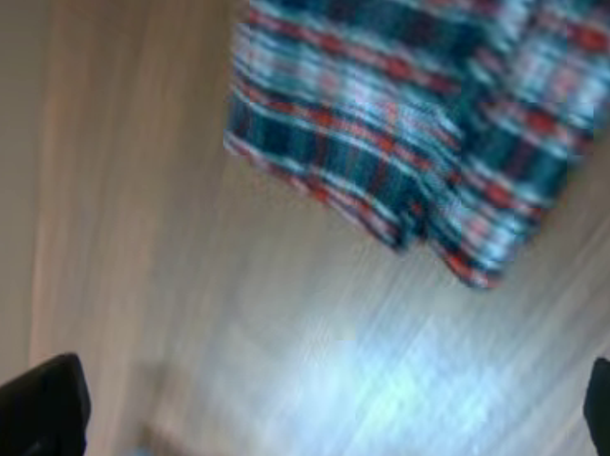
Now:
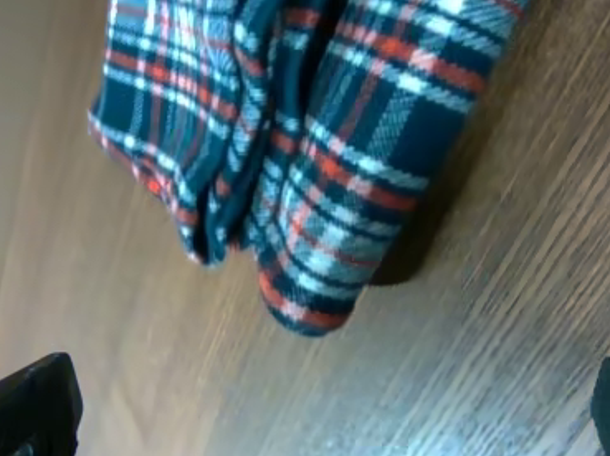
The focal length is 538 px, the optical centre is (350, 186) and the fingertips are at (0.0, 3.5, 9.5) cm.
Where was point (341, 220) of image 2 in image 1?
[508, 227]
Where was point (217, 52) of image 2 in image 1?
[417, 128]
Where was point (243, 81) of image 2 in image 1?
[441, 149]
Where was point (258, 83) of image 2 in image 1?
[453, 151]
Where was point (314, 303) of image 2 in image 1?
[487, 273]
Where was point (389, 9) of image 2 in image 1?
[535, 101]
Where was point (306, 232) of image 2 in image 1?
[482, 233]
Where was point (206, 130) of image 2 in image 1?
[393, 170]
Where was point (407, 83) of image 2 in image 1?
[556, 151]
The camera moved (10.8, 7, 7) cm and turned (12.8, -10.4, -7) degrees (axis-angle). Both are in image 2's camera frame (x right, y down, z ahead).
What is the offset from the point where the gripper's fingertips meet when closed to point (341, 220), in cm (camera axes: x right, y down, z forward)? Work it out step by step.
In image 1: (508, 227)
Lens distortion: small
Corrected for the turn = (508, 227) rotated by (-12.8, 10.4, 7) degrees = (618, 389)
Parallax in x = 618 - 341 = 277 px
Pixels from centre = 618 - 350 = 268 px
Depth = (focal length * move right - pixels from centre * move ahead) / parallax = (538 * 10.8 - 268 * 7) / 277 = (5810.4 - 1876) / 277 = 3934.4 / 277 = 14.2 cm
Right of the camera = (x - centre x) * depth / focal length = (341 - 350) * 14.2 / 538 = -0.2 cm
Down from the camera = (y - centre y) * depth / focal length = (220 - 186) * 14.2 / 538 = 0.9 cm
Offset = (right, down, depth) - fingertips = (-0.2, 0.9, 14.2) - (0.0, 3.5, 9.5) = (-0.2, -2.6, 4.7) cm
Between the fingers? no
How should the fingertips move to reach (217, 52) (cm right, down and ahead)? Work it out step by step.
In image 1: (417, 128)
Lens distortion: small
Corrected for the turn = (417, 128) rotated by (-12.8, 10.4, 7) degrees = (520, 264)
Parallax in x = 520 - 217 = 303 px
Pixels from centre = 520 - 350 = 170 px
Depth = (focal length * move right - pixels from centre * move ahead) / parallax = (538 * 10.8 - 170 * 7) / 303 = (5810.4 - 1190) / 303 = 4620.4 / 303 = 15.2 cm
Right of the camera = (x - centre x) * depth / focal length = (217 - 350) * 15.2 / 538 = -3.8 cm
Down from the camera = (y - centre y) * depth / focal length = (52 - 186) * 15.2 / 538 = -3.8 cm
Offset = (right, down, depth) - fingertips = (-3.8, -3.8, 15.2) - (0.0, 3.5, 9.5) = (-3.8, -7.3, 5.7) cm
Between the fingers? no
